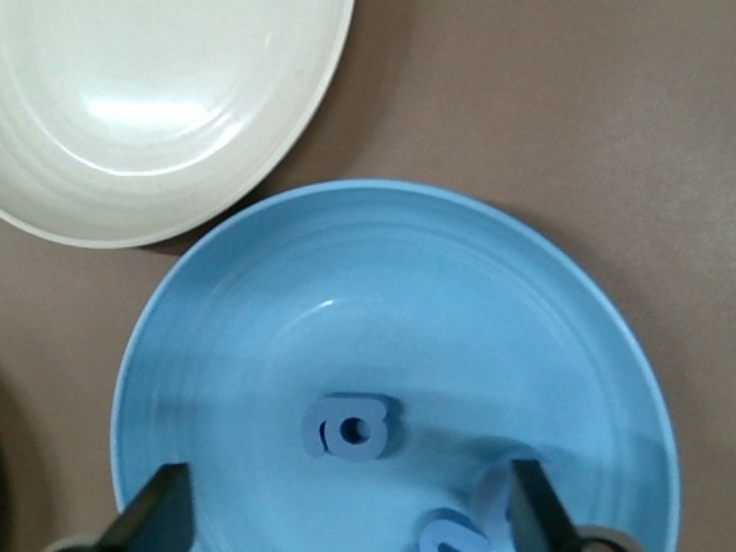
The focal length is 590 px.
How far off is the blue plate at pixel [402, 288] from whoever took this picture? I need it in inches. Tell me briefly. Answer: 8.5 inches from the camera.
How much distance lies between the tape at pixel [543, 310] and pixel [480, 226], point to point? I need it in inches. Answer in a sentence. Answer: I can't tell, because I don't see any tape.
If I'm looking through this camera, how far away is pixel [462, 414]? I need it in inches. Answer in a sentence. Answer: The camera is 8.4 inches from pixel [462, 414].
Straight-line distance, pixel [198, 131] to pixel [363, 28]? I need it in inches. Answer in a sentence. Answer: I get 3.0 inches.
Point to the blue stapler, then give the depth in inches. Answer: No blue stapler in view, so I can't say.
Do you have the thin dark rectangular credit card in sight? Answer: No.
